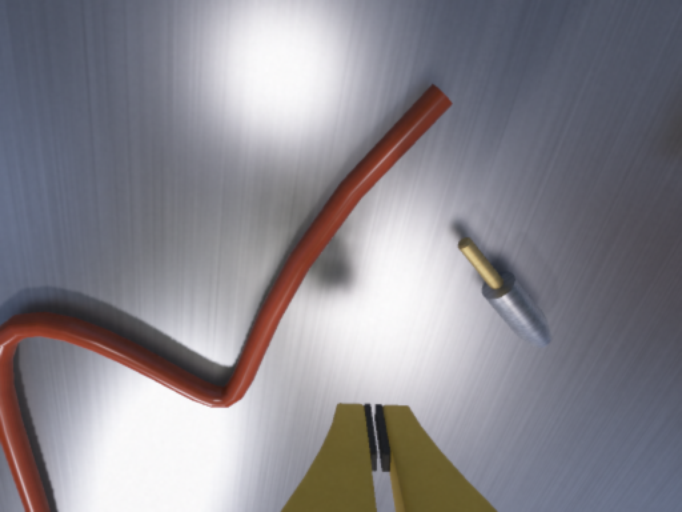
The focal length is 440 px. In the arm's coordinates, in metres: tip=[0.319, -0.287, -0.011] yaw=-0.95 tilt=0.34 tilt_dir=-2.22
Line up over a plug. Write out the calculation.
Plug: at (509, 298)
Going straight down, the gripper lands at: (358, 343)
Gap right in the image: about 0.038 m
Gap up in the image: about 0.022 m
Image right, in the arm's axes = (cos(yaw), sin(yaw)) = (cos(-0.95), sin(-0.95)) = (0.582, -0.813)
Image up, in the arm's axes = (-sin(yaw), cos(yaw)) = (0.813, 0.582)
Move = gap right * image right + gap up * image up = 0.038 * (0.582, -0.813) + 0.022 * (0.813, 0.582) = (0.040, -0.018) m
New position = tip + move = (0.319, -0.287) + (0.040, -0.018) = (0.359, -0.305) m
Length of the move = sqrt(0.040^2 + (-0.018)^2) = 0.044 m
Lined up before moving (within 0.02 m)? 0.044 >= 0.02, so no
